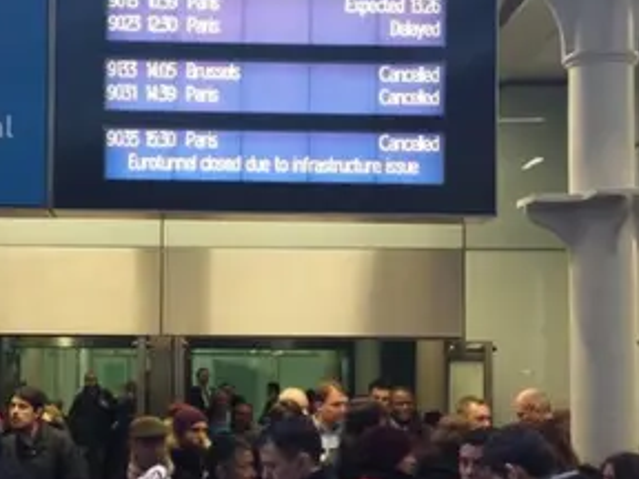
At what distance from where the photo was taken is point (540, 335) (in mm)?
12420

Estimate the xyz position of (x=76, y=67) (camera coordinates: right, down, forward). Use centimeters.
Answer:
(-123, -87, 698)

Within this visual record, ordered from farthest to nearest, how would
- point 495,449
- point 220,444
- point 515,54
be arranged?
point 515,54, point 220,444, point 495,449

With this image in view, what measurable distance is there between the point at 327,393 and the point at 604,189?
112 inches

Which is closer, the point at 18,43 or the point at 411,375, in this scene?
the point at 18,43

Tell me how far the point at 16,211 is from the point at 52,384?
211 inches

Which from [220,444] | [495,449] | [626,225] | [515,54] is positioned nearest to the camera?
[495,449]

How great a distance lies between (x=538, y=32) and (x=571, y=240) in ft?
10.5

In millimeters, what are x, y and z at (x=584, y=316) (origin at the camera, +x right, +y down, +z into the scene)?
(1476, 429, 7901)

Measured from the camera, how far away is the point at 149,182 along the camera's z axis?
693 cm

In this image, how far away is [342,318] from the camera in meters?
12.3

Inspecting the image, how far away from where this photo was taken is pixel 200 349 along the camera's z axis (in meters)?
12.1

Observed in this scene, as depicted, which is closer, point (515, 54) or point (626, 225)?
point (626, 225)

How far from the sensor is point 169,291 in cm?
1215

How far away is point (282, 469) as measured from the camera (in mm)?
5082

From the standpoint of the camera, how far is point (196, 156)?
275 inches

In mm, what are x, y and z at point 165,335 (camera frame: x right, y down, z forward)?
(-1341, 840, 12017)

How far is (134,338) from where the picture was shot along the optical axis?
12.0 m

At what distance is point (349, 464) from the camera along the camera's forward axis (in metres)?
5.22

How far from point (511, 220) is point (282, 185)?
588cm

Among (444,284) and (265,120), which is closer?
(265,120)

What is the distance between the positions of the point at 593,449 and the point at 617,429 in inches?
7.3

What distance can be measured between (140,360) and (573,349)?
4887 millimetres
